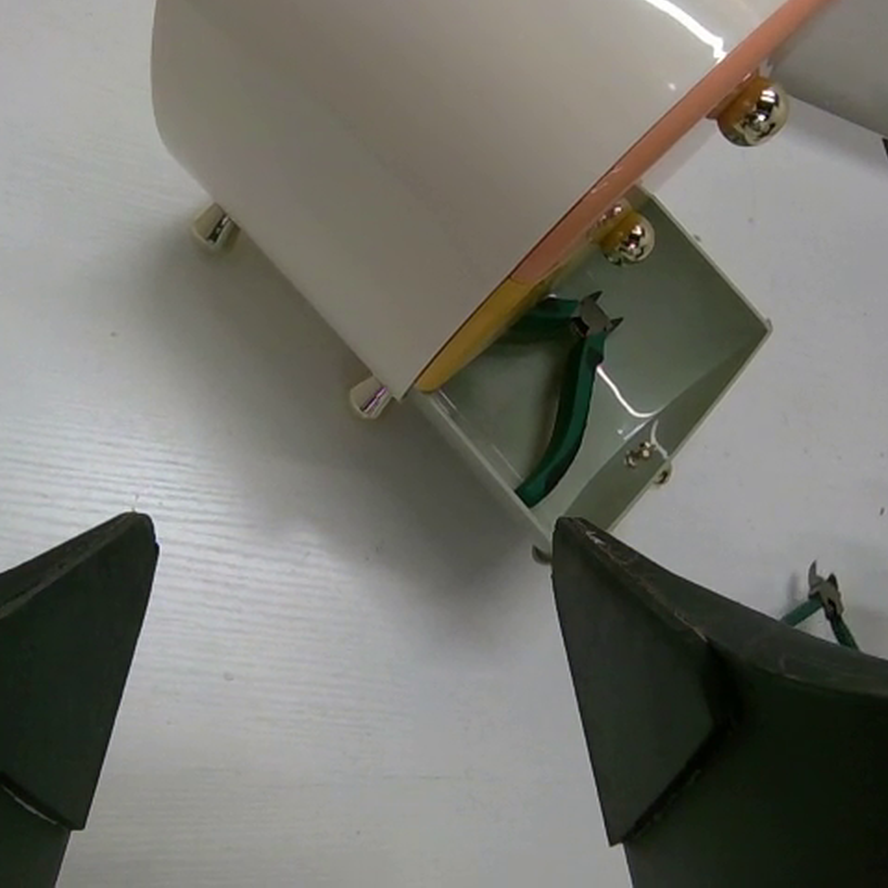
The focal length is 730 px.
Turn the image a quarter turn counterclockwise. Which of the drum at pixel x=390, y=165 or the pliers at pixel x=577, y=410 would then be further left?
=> the drum
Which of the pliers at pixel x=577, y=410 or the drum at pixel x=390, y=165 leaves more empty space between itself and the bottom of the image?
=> the drum
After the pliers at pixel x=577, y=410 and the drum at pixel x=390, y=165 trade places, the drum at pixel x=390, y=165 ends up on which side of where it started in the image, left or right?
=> right
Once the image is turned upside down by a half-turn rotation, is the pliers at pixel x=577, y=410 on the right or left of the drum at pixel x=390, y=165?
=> left
